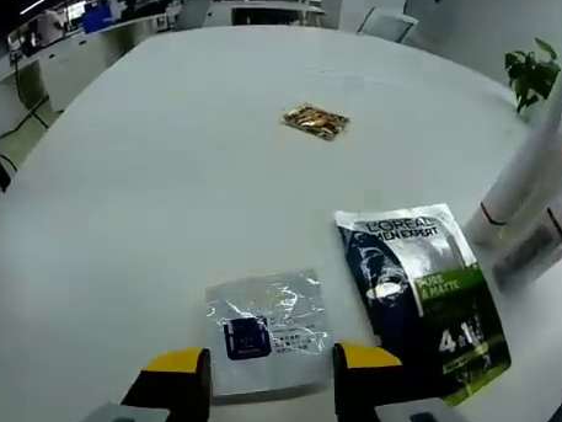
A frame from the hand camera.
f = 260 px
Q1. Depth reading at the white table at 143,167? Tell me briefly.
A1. Looks like 22.6 cm.

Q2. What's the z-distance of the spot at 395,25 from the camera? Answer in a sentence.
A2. It's roughly 93.7 cm from the lens.

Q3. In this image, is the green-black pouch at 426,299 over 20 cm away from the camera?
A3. No.

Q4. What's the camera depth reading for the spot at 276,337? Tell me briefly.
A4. Roughly 11.4 cm from the viewpoint.

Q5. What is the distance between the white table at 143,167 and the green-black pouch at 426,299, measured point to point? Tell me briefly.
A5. Just about 26.6 cm.

